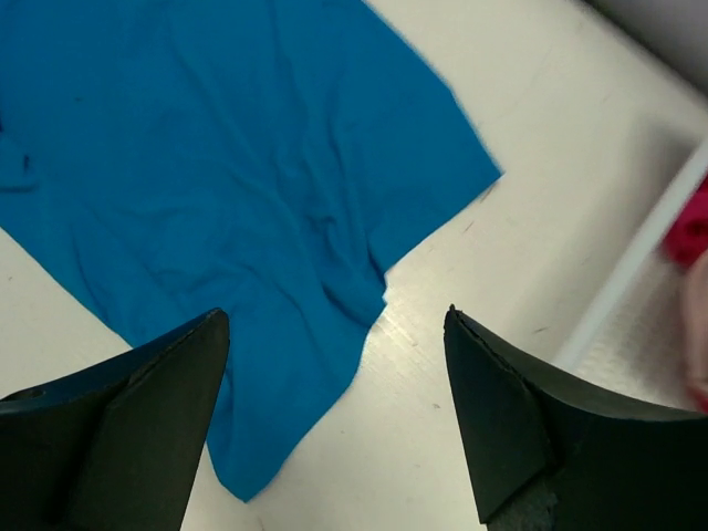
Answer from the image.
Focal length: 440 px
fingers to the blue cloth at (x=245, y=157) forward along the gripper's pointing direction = 22.7 cm
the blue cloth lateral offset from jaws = 8.9 cm to the left
